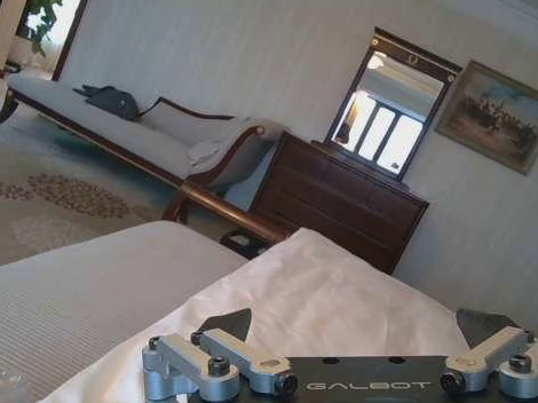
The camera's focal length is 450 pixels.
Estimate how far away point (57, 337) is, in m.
0.87
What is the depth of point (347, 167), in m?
3.21
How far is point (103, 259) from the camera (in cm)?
123.1
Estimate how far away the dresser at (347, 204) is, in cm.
322.2
